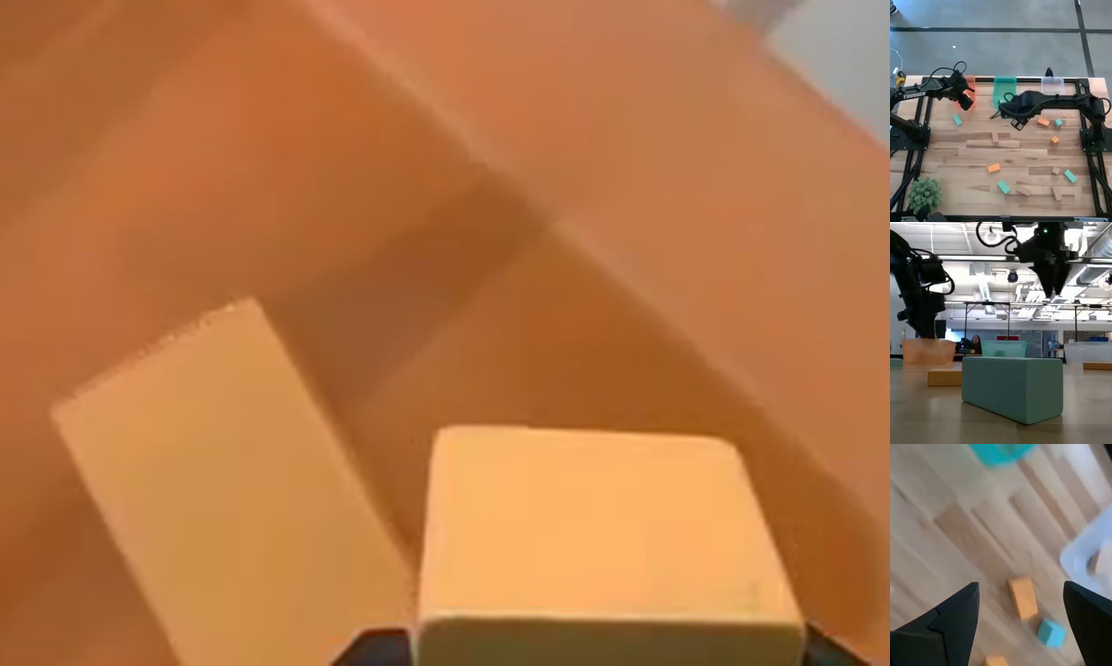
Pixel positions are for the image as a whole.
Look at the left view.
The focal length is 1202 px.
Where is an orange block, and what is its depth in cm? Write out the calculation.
Pixel: (607, 608)
Edge pixels: (414, 652), (798, 665)
Span in pixels = sqrt((798 - 414)^2 + (665 - 652)^2) = 384 px
True span ≈ 2.9 cm
Depth = focal length * true span / span in pixels = 1202 * 2.9 / 384 = 9.1 cm
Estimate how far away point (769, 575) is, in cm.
9.5
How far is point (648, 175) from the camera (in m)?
0.179
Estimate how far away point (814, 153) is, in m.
0.179
